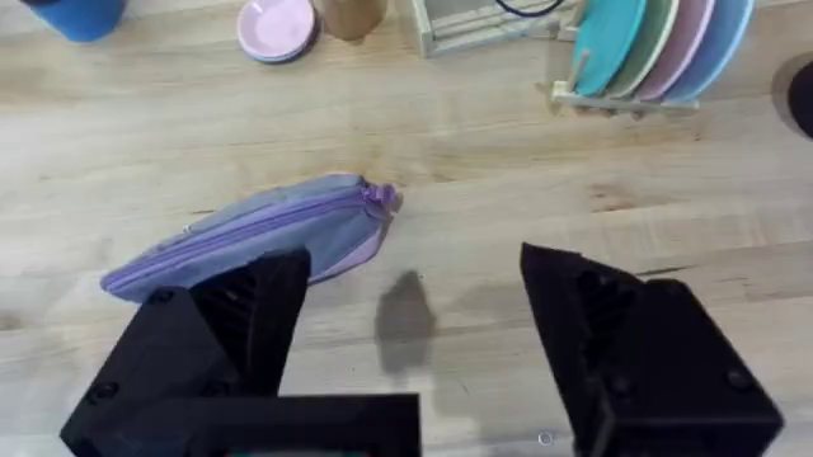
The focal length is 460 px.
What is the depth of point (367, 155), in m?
0.442
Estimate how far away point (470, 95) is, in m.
0.449
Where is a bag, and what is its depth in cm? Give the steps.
Position in the image: (254, 235)
Edge pixels: (101, 286), (398, 208)
Size in the image = sqrt((398 - 101)^2 + (286 - 208)^2) = 307 px
Real size ≈ 24.0 cm
Depth = focal length * real size / size in the image = 460 * 24.0 / 307 = 36.0 cm
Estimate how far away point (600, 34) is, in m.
0.388
